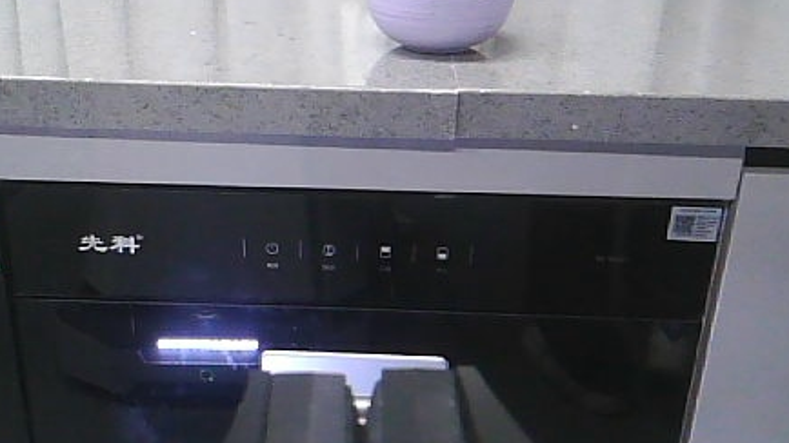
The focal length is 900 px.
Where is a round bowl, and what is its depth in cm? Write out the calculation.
Pixel: (440, 9)
Endpoints: (369, 10), (509, 10)
Span in the image = 509 - 369 = 140 px
True span ≈ 11.7 cm
Distance = focal length * true span / span in the image = 900 * 11.7 / 140 = 75.2 cm
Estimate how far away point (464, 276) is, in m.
0.761
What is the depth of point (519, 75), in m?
0.723
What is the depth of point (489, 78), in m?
0.710
